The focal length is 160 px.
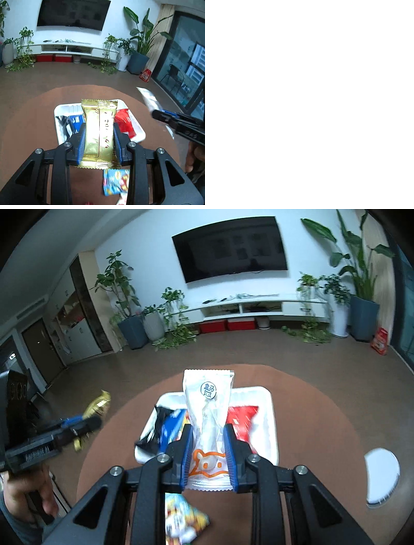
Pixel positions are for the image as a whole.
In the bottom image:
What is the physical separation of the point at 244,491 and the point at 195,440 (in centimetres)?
4.8

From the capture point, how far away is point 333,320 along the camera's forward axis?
1289 millimetres

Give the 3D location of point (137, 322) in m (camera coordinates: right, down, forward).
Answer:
(-1.038, -0.972, 2.032)

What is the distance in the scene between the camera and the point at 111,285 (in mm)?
1555

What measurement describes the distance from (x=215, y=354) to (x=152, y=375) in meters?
0.694

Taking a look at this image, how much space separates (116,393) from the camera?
4.997 ft

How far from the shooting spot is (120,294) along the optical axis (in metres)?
1.838

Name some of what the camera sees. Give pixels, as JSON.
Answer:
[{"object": "clear pack", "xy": [208, 405]}]

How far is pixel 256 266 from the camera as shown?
1.434 meters

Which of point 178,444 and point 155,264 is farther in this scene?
point 155,264

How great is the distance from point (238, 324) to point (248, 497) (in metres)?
1.979

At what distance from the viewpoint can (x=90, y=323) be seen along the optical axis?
224.7 cm

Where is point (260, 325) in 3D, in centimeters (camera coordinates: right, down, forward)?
(66.1, -79.7, 180.8)

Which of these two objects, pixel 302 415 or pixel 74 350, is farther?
pixel 74 350

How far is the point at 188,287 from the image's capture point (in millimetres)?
1825

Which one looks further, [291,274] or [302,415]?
[291,274]

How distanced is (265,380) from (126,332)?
2.382 metres

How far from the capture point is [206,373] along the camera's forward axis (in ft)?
0.409
